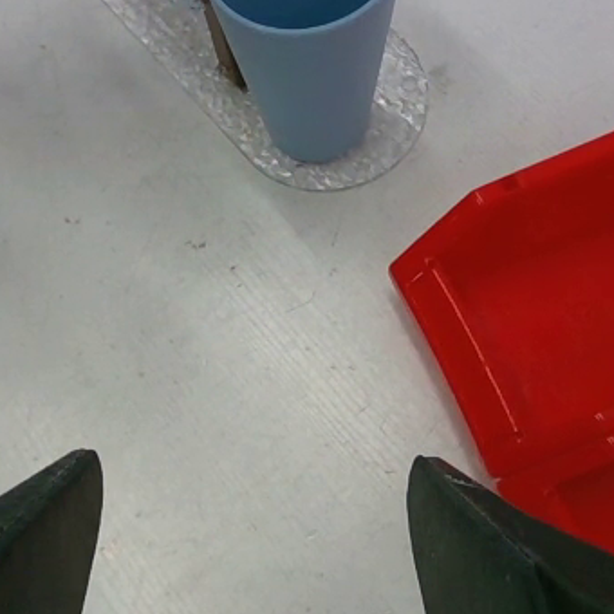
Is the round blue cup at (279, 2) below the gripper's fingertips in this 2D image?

no

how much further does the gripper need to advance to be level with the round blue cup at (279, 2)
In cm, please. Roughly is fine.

30

